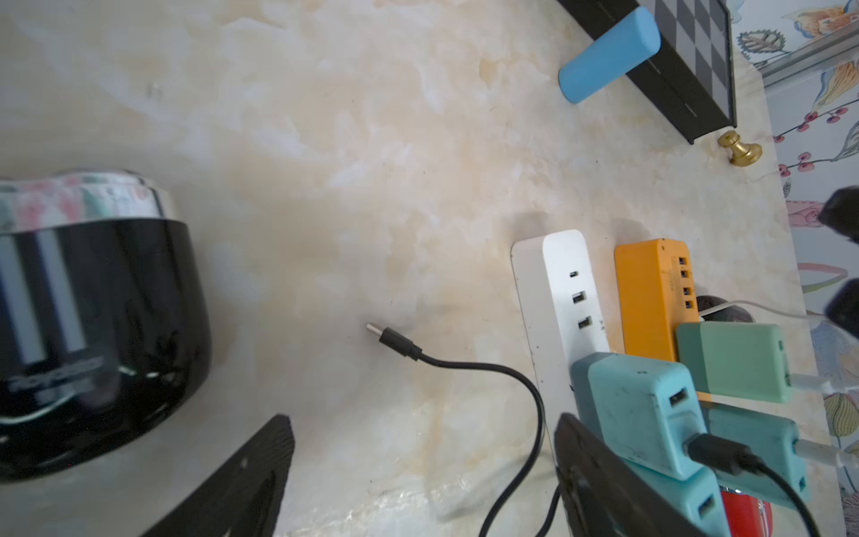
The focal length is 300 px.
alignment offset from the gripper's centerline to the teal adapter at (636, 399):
Right: 9.1 cm and down: 2.0 cm.
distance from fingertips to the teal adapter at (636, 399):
9.8 cm.
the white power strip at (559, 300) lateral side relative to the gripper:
Right.
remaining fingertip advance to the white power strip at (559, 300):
7.5 cm.
